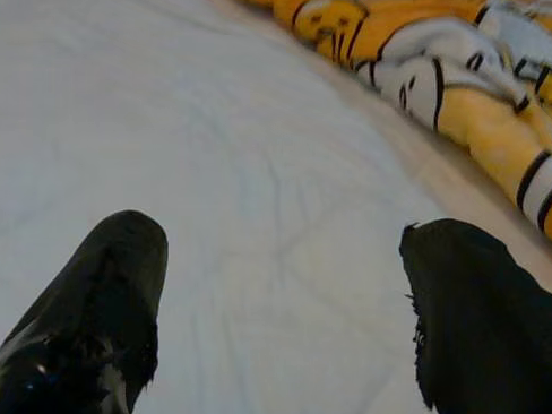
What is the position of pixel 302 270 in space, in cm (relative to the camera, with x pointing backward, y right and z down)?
(-29.7, 1.6, 4.1)

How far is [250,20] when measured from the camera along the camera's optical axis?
571mm

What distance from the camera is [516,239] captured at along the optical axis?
1.101ft

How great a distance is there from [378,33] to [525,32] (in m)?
0.15

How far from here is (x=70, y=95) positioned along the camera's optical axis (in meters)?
0.40

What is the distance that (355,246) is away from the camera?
317 millimetres

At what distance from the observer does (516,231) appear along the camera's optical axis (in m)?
0.34

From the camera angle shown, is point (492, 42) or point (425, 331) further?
point (492, 42)

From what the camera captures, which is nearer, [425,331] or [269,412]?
[425,331]

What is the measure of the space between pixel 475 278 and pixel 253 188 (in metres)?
0.27

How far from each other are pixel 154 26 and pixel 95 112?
0.19 meters

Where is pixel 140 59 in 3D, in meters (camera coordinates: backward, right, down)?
(-0.468, -0.143, -0.155)

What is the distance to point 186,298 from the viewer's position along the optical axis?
0.889 feet

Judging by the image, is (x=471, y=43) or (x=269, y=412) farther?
(x=471, y=43)

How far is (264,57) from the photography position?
1.648 ft

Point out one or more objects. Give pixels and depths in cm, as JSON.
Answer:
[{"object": "blanket", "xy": [431, 28], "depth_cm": 41.5}]

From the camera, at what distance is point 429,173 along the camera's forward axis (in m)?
0.38

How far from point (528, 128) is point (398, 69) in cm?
12.6
